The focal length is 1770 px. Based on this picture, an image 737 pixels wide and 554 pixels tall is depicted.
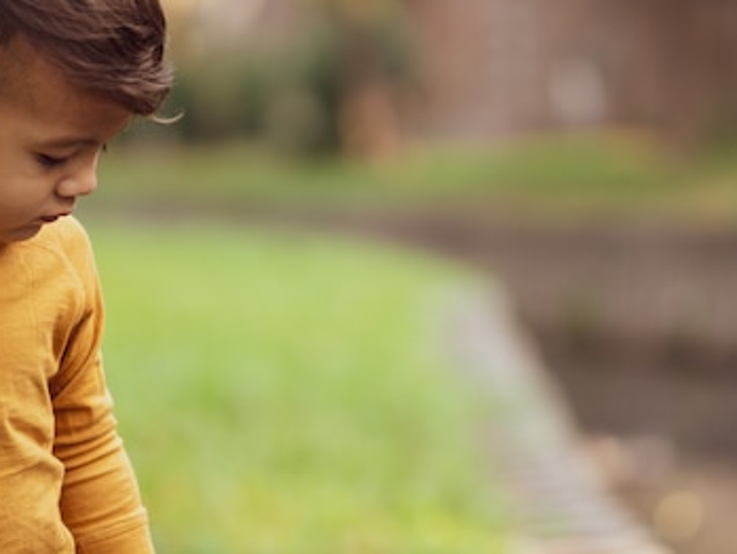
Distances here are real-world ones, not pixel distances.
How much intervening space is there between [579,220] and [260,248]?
3.38 metres

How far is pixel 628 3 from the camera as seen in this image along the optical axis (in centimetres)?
2429

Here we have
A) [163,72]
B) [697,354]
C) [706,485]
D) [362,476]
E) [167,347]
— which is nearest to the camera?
[163,72]

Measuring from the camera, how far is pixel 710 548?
30.3 feet

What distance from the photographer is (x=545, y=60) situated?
25970 millimetres

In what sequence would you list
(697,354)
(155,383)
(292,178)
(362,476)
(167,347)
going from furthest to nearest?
(292,178), (697,354), (167,347), (155,383), (362,476)

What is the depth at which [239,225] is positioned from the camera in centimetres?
2458

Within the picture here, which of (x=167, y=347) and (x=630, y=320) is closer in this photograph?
(x=167, y=347)

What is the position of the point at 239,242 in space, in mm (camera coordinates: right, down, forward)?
(-1413, -382, 19372)

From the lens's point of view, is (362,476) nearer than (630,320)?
Yes

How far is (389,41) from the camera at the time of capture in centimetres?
2751

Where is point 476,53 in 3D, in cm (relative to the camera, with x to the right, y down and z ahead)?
(169, -350, 2781)

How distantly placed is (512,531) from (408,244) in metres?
16.3

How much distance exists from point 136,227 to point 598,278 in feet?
23.3

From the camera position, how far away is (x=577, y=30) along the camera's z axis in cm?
2535

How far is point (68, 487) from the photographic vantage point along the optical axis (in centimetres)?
203

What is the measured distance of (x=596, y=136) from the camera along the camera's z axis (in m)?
24.7

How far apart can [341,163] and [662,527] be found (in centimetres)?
1802

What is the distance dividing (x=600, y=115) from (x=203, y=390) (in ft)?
58.8

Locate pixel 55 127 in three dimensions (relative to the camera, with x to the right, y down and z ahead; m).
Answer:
(-0.32, -0.15, 1.78)

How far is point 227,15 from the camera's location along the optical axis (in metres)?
34.5

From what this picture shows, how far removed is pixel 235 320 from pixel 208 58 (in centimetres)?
1999

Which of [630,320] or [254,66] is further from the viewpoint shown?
[254,66]
